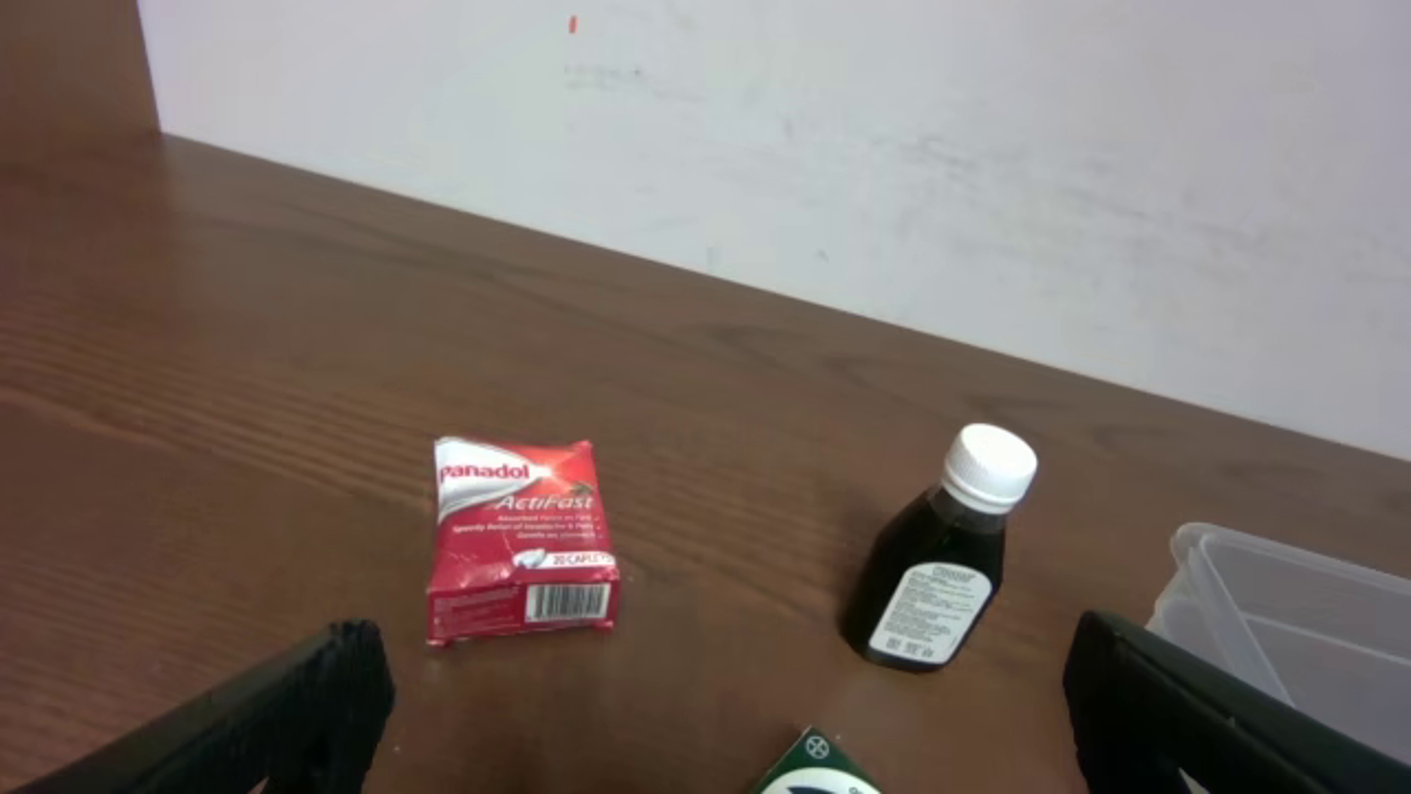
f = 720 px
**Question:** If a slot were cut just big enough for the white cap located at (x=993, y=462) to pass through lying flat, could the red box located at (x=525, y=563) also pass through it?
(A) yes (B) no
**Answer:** (B) no

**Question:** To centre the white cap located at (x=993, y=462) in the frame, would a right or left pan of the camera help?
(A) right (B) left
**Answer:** (A) right

